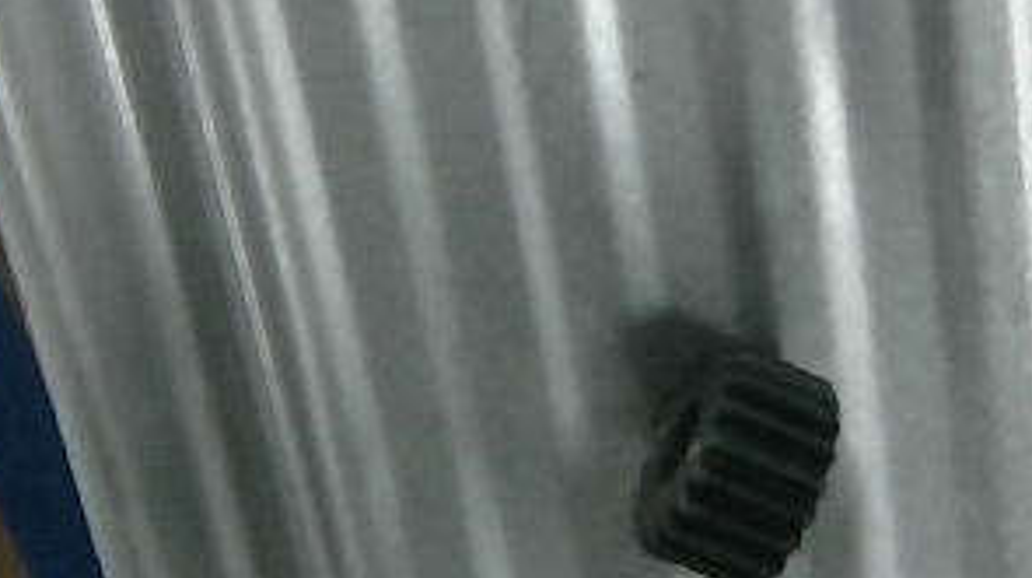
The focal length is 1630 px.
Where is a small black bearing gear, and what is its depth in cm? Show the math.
Position in the image: (746, 439)
Edges: (698, 569), (781, 361)
Span in the image = √((781 - 698)² + (569 - 361)²) = 224 px
Real span ≈ 2.1 cm
Distance from the camera = focal length · real span / span in the image = 1630 · 2.1 / 224 = 15.3 cm
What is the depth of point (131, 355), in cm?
16.1
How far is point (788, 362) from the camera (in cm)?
16.5
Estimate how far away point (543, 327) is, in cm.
16.3
